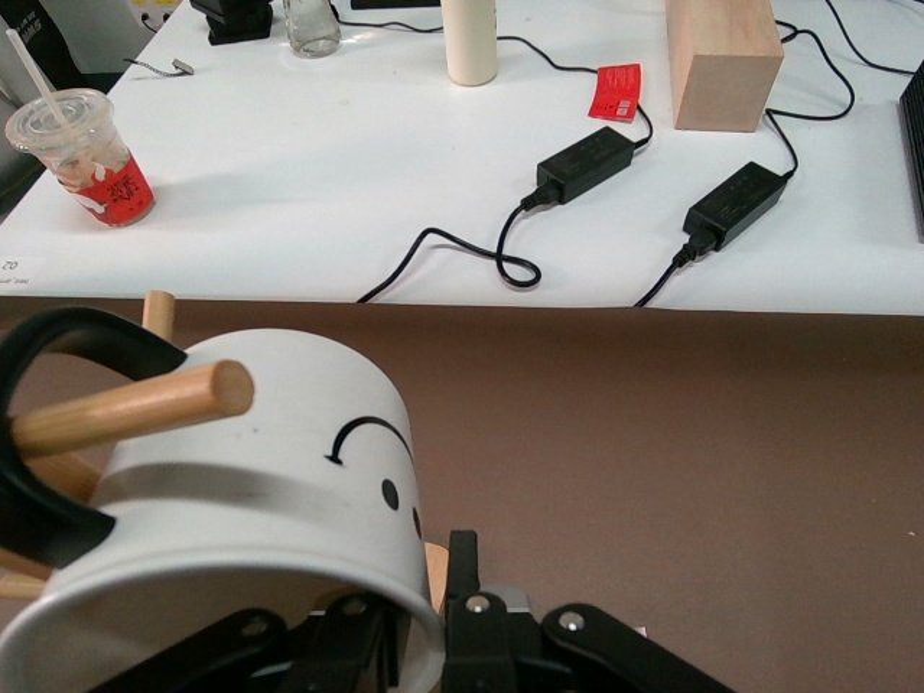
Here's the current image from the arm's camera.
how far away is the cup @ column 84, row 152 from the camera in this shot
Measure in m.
roughly 0.556 meters

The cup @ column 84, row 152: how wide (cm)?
roughly 8.1 centimeters

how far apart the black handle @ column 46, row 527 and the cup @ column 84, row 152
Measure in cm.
roughly 59.5 centimeters

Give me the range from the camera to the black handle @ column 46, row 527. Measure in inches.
roughly 4.0 inches

